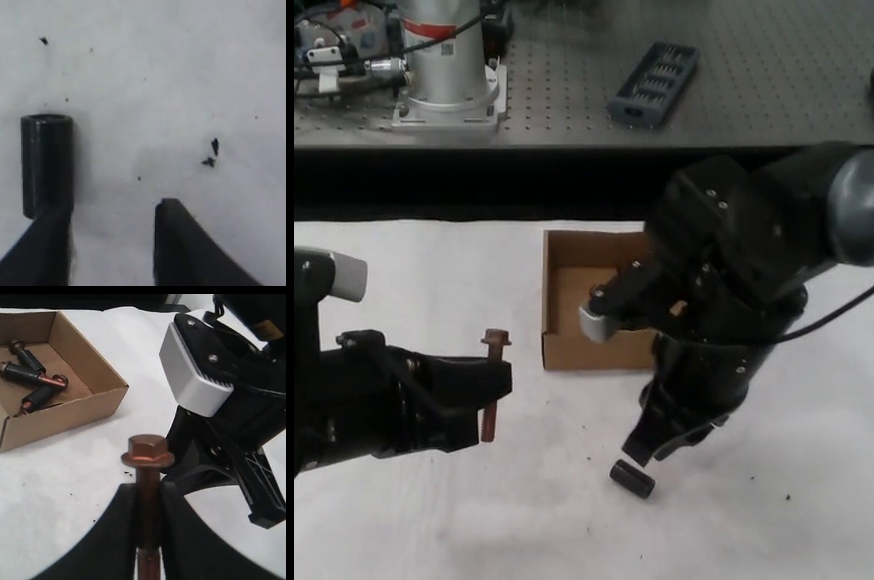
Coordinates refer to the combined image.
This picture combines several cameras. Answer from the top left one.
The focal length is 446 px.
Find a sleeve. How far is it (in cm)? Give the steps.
Pixel: (46, 162)
Opposite edges: (22, 166), (73, 166)
Size in the image = 73 − 22 = 51 px
True size ≈ 1.8 cm
Distance from the camera = focal length × true size / size in the image = 446 × 1.8 / 51 = 15.7 cm
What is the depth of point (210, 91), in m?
0.153
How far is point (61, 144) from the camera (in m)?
0.154
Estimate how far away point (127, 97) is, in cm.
15.6
